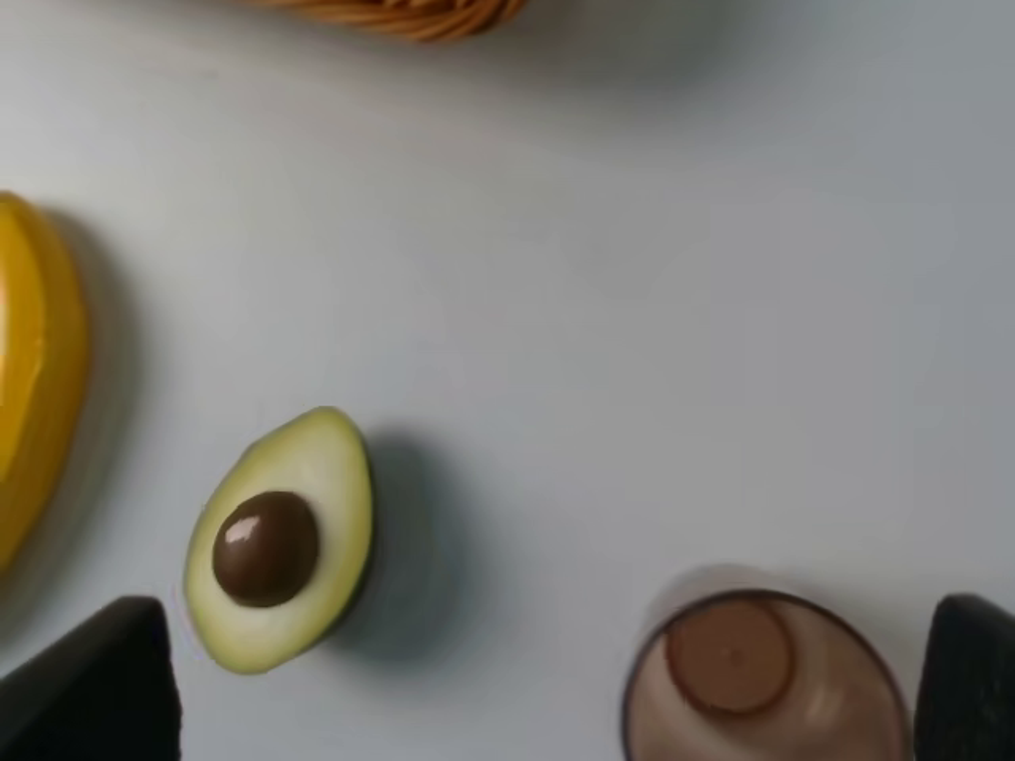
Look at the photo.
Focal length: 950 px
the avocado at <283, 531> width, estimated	8.0 cm
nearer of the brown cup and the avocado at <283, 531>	the brown cup
